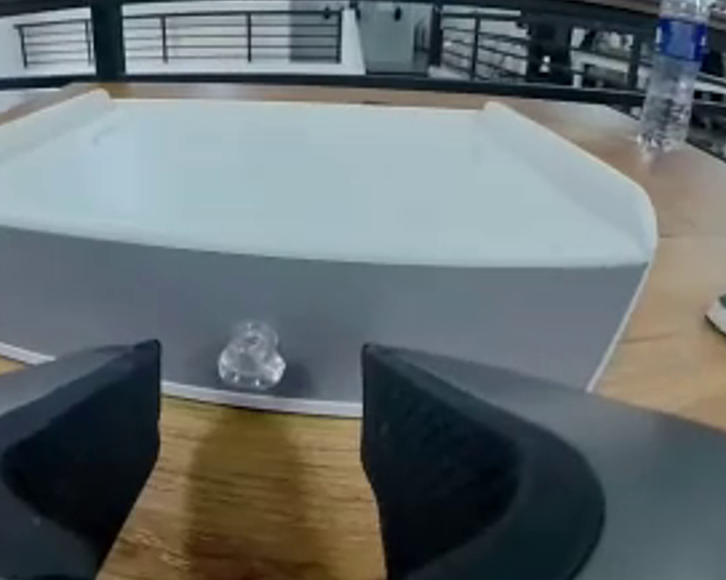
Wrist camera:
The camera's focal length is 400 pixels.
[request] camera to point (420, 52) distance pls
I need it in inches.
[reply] About 217.5 in from the camera.
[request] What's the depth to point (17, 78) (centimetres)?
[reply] Point (17, 78) sits about 60.3 cm away.
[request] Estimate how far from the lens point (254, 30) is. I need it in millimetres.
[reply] That's 4843 mm.
